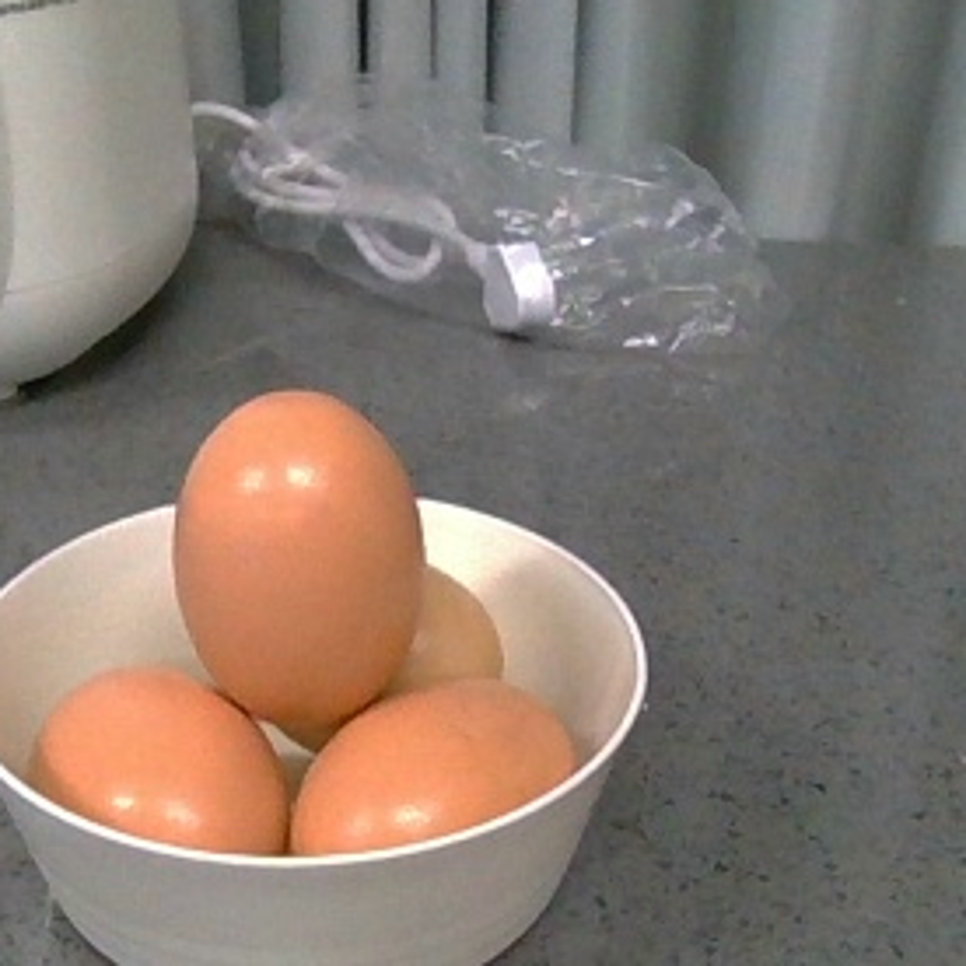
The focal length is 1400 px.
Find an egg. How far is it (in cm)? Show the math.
Location: (148, 750)
Edges: (42, 724), (283, 784)
Span in the image = sqrt((283 - 42)^2 + (784 - 724)^2) = 248 px
Physical span: about 4.3 cm
Distance from the camera = focal length * physical span / span in the image = 1400 * 4.3 / 248 = 24.3 cm
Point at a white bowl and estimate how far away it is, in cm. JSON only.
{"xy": [365, 932], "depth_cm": 20.9}
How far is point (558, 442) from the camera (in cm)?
44.0
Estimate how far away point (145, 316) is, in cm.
53.2
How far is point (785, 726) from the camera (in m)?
0.308
